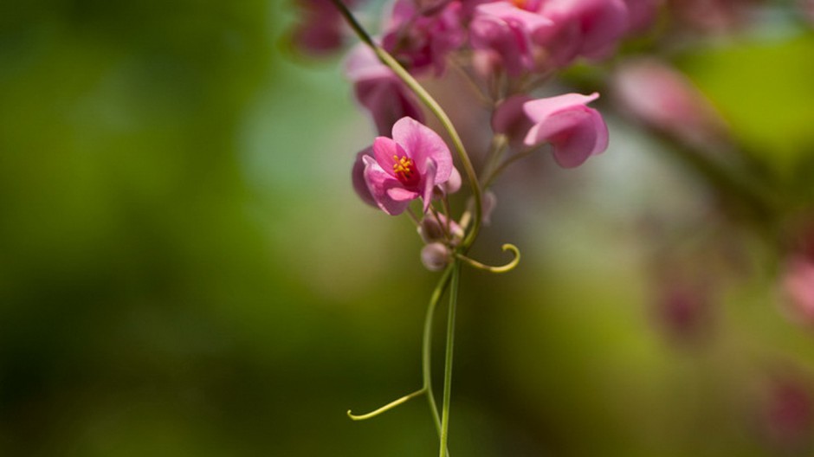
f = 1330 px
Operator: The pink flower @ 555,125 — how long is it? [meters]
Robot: 0.014 meters or so.
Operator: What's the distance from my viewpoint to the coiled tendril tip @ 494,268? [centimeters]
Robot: Its depth is about 15.2 centimeters.
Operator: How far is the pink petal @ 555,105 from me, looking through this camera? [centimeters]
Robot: Around 16.2 centimeters.
